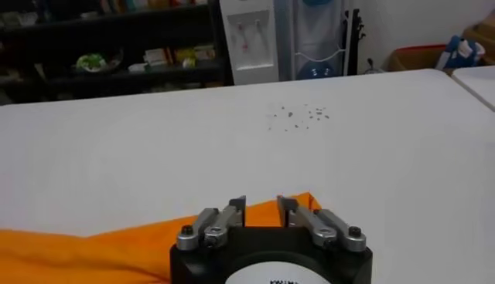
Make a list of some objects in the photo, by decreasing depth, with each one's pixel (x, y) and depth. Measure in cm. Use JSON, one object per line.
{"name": "black shelf", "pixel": [29, 90], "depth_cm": 200.7}
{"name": "cardboard box", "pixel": [418, 57], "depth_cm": 175.3}
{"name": "black shelf", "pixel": [211, 70], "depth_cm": 174.0}
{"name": "blue water jug", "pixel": [312, 69], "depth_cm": 168.5}
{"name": "orange cloth", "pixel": [140, 255], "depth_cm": 30.7}

